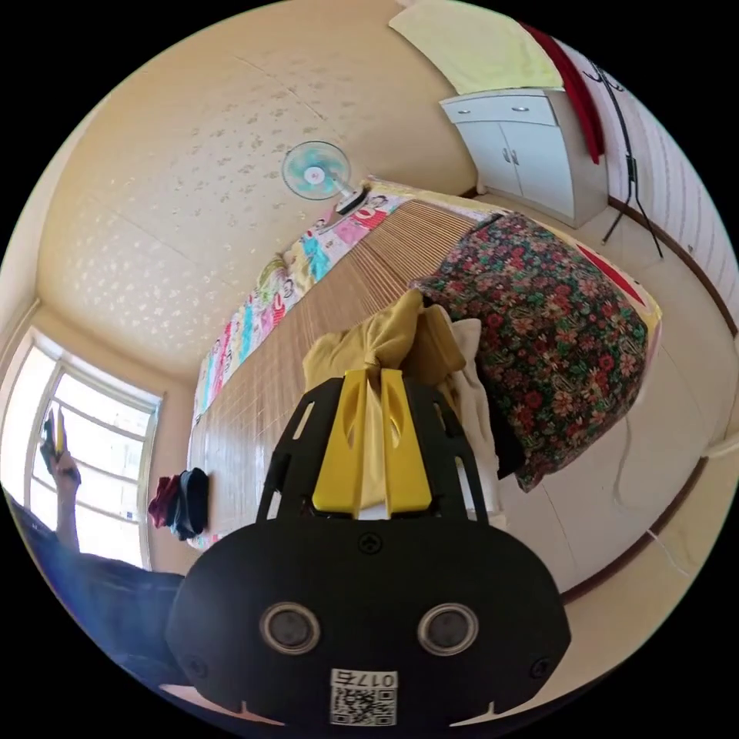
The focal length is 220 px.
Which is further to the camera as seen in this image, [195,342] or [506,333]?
[195,342]

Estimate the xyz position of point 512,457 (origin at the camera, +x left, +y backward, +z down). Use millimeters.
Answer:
(-209, -262, 117)

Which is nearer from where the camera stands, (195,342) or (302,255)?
(302,255)

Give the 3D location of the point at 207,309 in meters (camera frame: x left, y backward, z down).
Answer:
(1.399, -1.509, -0.590)

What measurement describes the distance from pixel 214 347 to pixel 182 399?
0.76m

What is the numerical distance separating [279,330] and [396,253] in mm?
623

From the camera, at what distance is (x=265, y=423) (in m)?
0.74

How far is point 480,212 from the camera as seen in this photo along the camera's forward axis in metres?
0.46

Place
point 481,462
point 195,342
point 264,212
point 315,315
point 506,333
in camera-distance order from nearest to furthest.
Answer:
point 481,462, point 506,333, point 315,315, point 264,212, point 195,342

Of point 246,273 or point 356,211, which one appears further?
point 246,273

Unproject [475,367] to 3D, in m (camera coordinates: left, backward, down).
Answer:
(-0.158, -0.298, -0.014)

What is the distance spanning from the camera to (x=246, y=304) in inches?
59.73

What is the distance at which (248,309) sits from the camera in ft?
4.76

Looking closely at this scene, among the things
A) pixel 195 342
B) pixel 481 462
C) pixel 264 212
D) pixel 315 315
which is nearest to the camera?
pixel 481 462

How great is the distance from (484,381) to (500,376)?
0.03m

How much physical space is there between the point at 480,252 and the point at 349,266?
0.52 meters

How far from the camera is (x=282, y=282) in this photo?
115.9cm

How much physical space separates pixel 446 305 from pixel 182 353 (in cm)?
243.1

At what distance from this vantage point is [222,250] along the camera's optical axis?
122.3 centimetres

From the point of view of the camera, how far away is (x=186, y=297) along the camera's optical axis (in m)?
1.35

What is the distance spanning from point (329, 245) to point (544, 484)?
1505 millimetres

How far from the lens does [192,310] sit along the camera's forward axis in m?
1.46

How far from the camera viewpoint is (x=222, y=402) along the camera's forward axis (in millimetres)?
1123
